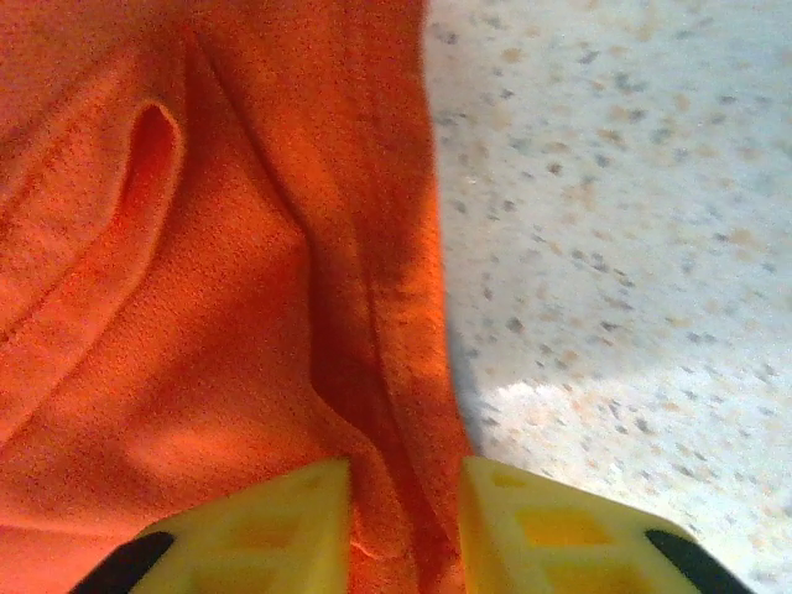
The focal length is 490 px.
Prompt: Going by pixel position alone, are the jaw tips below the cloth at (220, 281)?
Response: yes

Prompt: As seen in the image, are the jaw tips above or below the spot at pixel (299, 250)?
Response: below

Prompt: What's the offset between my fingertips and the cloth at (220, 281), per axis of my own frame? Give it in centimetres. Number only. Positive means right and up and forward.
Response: (-3.6, +3.4, +1.9)

